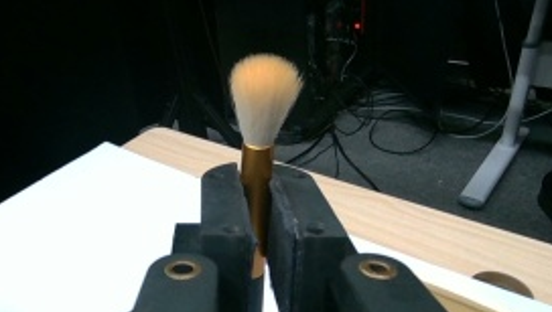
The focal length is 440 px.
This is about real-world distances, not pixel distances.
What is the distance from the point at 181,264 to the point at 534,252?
0.46 m

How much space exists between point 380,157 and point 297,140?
1.091 feet

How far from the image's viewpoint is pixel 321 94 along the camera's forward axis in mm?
1915

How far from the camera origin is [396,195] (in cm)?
149.8

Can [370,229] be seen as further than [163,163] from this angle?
No

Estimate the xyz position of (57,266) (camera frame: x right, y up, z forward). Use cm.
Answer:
(-23.3, -11.8, 44.0)

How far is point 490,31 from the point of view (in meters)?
1.78

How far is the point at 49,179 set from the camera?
1.915 feet

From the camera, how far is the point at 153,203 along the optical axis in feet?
1.72

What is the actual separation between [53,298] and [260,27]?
1.34m

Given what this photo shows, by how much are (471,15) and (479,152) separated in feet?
1.76

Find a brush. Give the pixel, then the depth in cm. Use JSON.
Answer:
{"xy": [262, 134], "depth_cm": 9.7}

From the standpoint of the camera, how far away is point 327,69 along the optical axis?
199.0 cm

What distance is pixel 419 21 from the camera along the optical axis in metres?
1.88

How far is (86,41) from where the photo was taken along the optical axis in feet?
4.50

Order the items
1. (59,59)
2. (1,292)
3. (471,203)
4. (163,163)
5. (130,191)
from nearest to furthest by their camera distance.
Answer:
(1,292)
(130,191)
(163,163)
(59,59)
(471,203)

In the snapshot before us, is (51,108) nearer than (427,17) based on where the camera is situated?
Yes

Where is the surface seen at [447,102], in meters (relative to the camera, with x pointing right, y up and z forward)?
(0.717, 0.226, 2.001)
